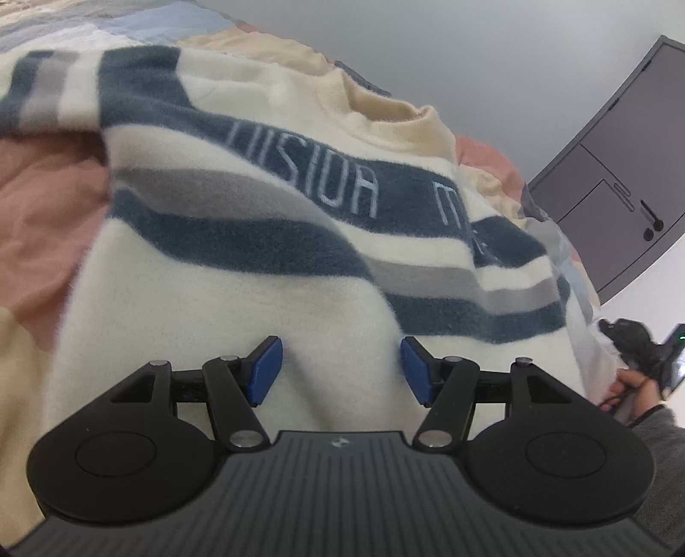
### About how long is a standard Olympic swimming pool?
50 metres

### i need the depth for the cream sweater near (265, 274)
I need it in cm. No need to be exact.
17 cm.

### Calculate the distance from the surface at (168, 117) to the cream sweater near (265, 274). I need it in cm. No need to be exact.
14 cm.

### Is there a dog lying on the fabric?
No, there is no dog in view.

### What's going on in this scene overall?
A cream fleece top with dark and grey bands is laid out on patterned fabric, seen from just behind a black gripper with blue fingertips. At the right, a hand holds a dark device, and a grey door or cabinet stands in the background.

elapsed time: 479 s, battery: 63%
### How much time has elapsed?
479 seconds have elapsed.

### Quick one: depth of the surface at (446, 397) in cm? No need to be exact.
8 cm.

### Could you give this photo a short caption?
A striped fleece top lies spread out in front of a two-fingered gripper.

